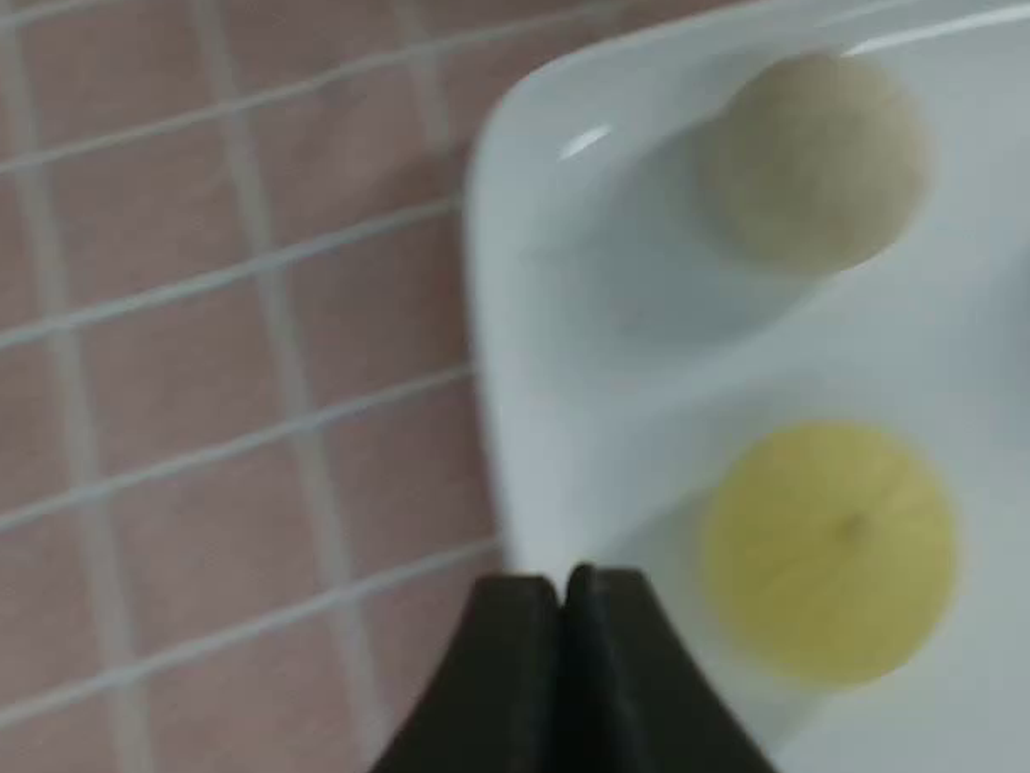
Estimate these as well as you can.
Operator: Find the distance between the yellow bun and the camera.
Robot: Estimated at 30.4 centimeters.
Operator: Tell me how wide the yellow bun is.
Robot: I'd put it at 5.3 centimeters.
